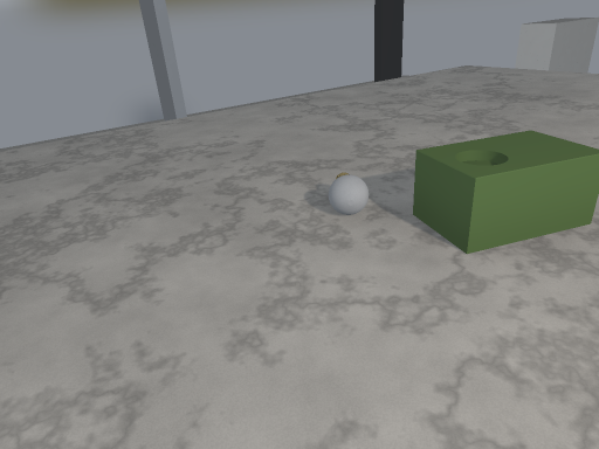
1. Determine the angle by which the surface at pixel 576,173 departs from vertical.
0°
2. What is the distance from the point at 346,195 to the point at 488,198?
10 centimetres
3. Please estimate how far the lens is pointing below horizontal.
26°
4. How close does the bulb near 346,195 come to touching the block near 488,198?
3 centimetres
